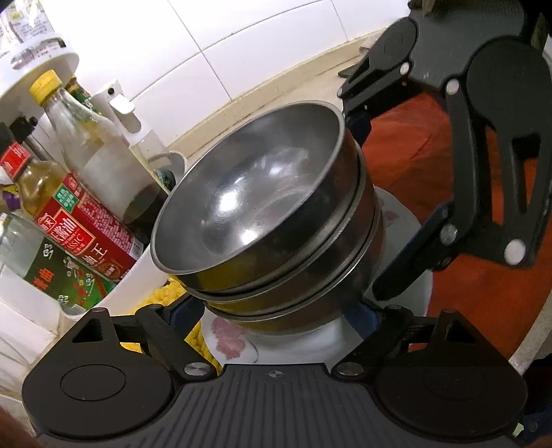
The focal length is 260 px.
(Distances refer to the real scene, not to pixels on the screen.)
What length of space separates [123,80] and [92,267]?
353 mm

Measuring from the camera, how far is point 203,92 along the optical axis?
438mm

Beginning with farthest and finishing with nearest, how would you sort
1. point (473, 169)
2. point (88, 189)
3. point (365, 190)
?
point (88, 189) → point (365, 190) → point (473, 169)

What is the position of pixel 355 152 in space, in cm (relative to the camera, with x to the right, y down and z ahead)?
(3.2, -3.2, 9.6)

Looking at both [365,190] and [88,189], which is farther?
[88,189]

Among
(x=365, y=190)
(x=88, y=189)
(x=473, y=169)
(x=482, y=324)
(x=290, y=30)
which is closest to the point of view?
(x=473, y=169)

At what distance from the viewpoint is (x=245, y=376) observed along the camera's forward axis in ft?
0.185

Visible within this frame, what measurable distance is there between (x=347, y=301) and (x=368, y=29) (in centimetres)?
70.3

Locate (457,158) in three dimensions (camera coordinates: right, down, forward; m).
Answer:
(0.064, -0.027, 0.072)

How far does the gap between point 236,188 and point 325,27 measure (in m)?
0.547

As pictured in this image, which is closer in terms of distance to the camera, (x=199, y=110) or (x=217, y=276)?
(x=217, y=276)

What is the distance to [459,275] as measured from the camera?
0.475ft

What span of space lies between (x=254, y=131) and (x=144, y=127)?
10.10 inches

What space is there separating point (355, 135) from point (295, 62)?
0.441 meters

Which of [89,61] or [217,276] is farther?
[89,61]

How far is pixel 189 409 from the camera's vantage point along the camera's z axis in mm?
43

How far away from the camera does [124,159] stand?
218 millimetres

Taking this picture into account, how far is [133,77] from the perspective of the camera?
1.179 feet

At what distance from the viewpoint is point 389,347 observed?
0.070m

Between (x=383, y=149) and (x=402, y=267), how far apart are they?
0.208 m

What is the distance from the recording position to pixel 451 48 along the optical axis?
0.235ft

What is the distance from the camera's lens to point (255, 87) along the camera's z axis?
1.565 ft

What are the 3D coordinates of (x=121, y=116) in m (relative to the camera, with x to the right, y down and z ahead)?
(-0.208, -0.158, 0.277)
